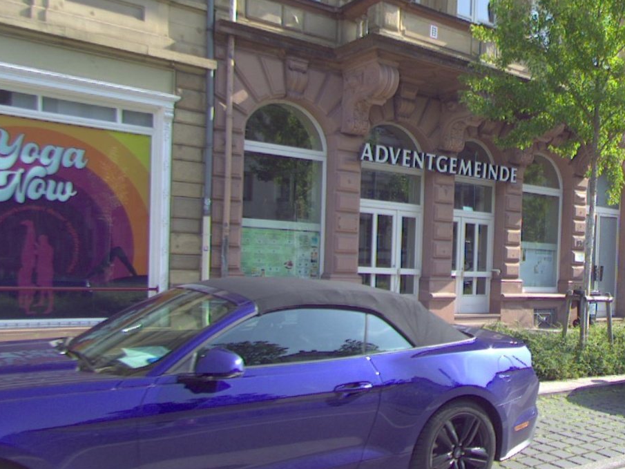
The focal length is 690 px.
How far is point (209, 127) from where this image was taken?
456 inches

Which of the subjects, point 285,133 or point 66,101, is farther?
point 285,133

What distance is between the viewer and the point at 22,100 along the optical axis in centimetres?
1087

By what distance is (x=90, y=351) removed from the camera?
13.2 feet

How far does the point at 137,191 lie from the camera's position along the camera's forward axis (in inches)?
452

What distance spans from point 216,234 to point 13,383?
27.5 feet

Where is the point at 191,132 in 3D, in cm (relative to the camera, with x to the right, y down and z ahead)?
(-185, -153, 1158)

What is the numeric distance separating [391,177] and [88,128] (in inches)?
278

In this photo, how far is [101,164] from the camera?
11.3 metres

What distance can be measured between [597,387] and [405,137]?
7.60 metres

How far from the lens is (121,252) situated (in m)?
11.3

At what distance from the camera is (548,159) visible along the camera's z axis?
16466 mm

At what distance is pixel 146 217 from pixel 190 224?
68 cm

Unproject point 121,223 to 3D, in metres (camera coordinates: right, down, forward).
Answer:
(-2.86, -0.14, 11.36)

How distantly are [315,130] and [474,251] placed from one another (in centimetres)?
439

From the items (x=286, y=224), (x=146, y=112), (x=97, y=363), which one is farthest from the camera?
(x=286, y=224)

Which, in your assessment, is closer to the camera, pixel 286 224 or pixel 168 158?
pixel 168 158

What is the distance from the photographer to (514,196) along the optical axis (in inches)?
591

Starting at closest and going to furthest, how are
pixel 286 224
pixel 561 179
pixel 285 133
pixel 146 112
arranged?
pixel 146 112 < pixel 286 224 < pixel 561 179 < pixel 285 133

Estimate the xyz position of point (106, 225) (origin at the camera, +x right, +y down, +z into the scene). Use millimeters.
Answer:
(-3056, -110, 11275)

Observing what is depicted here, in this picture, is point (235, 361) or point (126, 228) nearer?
point (235, 361)

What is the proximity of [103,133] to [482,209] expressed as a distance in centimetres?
795

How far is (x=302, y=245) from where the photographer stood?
1293cm
